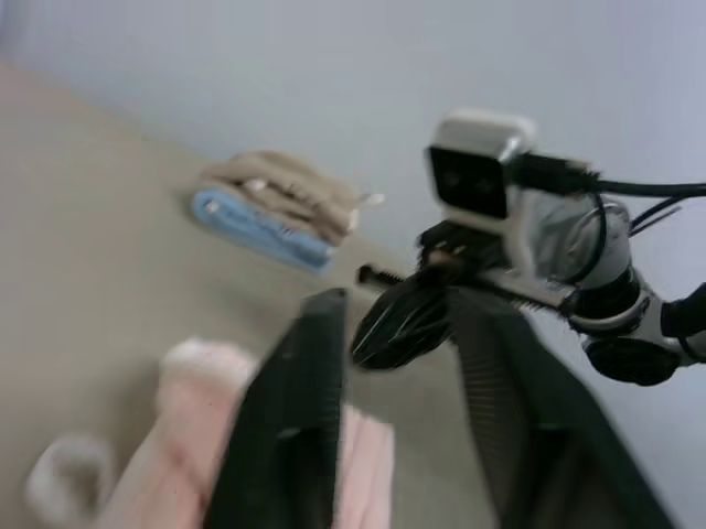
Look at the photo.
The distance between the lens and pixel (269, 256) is 43.6 cm.
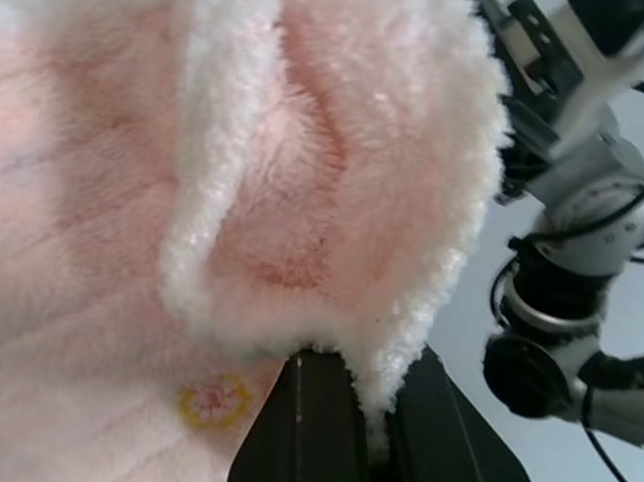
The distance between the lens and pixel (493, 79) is 7.4 cm.
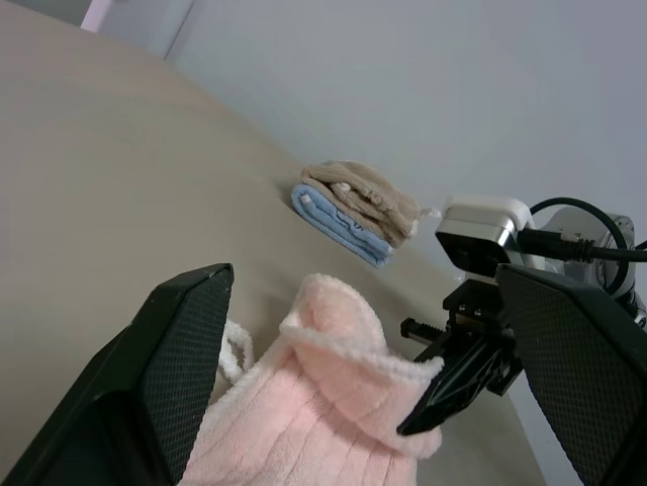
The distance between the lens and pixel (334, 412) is 19.1 cm.
